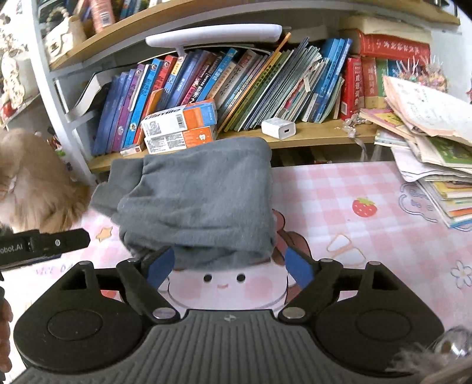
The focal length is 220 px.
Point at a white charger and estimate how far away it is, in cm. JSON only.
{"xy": [279, 128], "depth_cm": 37.1}
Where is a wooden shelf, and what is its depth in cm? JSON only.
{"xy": [319, 133], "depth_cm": 38.7}
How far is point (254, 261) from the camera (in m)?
0.231
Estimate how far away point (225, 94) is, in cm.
40.8
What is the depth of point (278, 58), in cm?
35.6
